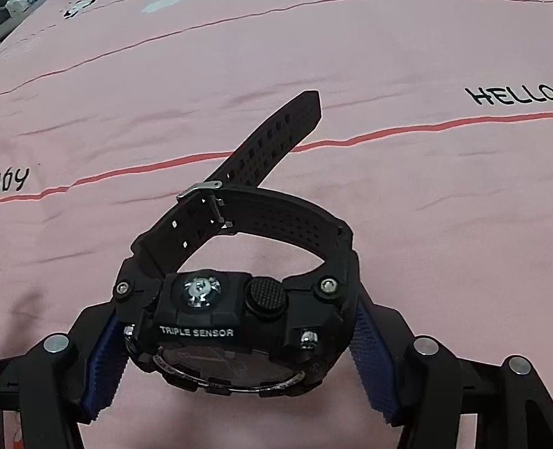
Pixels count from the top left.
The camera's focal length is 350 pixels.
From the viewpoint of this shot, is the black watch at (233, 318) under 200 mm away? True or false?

true

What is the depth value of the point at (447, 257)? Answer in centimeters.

approx. 16.6 cm

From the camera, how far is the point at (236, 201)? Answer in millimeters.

approx. 113 mm

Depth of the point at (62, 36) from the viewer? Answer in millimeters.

approx. 461 mm

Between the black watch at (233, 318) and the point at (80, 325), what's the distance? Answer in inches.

approx. 1.7 in

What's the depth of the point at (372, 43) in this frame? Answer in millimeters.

approx. 286 mm

